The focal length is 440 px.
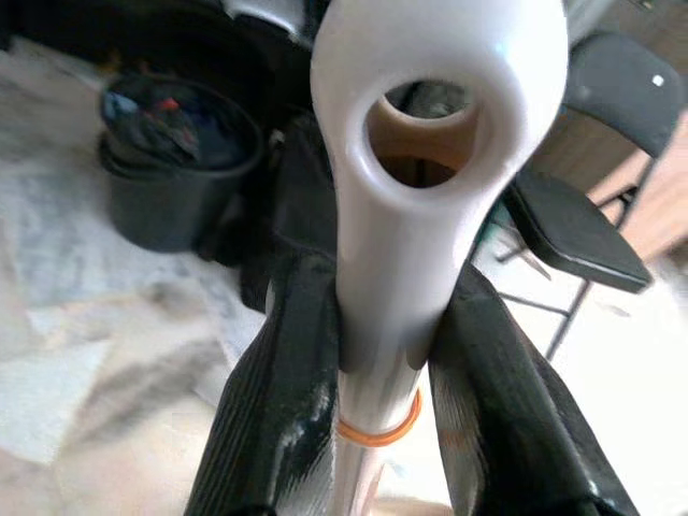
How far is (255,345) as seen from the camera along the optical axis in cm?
7.5

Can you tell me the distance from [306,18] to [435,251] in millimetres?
949

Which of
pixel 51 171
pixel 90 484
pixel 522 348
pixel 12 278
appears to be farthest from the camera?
pixel 51 171

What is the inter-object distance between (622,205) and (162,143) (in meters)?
1.233

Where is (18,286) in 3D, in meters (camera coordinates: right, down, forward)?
(-0.609, 0.056, 0.781)

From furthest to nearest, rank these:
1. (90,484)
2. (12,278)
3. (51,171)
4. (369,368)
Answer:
(51,171) > (12,278) > (90,484) > (369,368)

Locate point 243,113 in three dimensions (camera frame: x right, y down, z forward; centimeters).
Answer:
(-23.1, -30.8, 92.8)

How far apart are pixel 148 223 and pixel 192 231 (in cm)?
8.9

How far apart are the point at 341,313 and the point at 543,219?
3.349ft

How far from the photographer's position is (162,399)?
2.575ft

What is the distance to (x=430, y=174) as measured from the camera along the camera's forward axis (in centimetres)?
6.2

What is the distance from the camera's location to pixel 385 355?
0.082 meters

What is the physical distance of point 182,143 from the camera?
2.630 feet

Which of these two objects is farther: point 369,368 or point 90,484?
point 90,484

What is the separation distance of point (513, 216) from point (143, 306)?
85.4cm

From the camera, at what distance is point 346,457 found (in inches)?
4.76

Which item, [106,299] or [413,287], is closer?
[413,287]

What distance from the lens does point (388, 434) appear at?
0.353 feet

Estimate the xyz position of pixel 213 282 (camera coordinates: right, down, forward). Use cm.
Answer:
(-30.9, 5.9, 96.9)

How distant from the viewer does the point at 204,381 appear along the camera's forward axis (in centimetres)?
83.2

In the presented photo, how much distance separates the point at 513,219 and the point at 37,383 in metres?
1.019

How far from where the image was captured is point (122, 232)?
913mm

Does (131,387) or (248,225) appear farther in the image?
(248,225)
